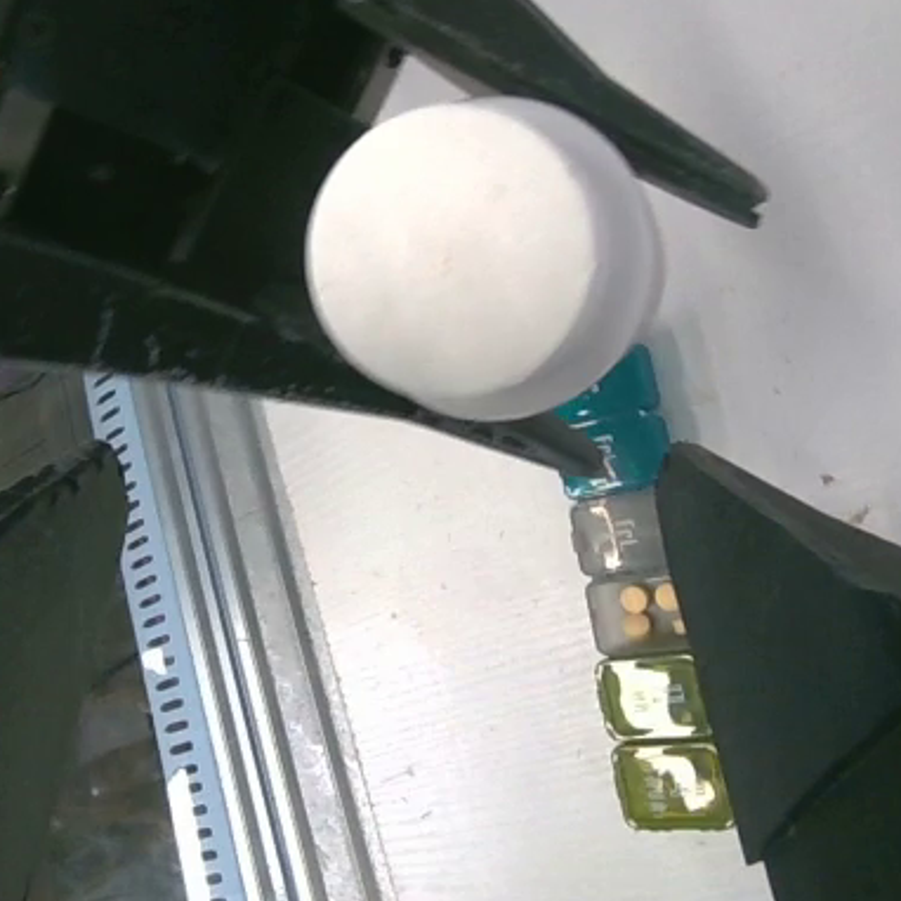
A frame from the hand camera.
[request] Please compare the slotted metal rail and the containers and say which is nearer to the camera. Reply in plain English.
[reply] The nearer one is the containers.
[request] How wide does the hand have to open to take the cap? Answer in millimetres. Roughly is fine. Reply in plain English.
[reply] roughly 49 mm
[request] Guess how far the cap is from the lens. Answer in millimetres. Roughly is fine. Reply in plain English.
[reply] Approximately 119 mm.
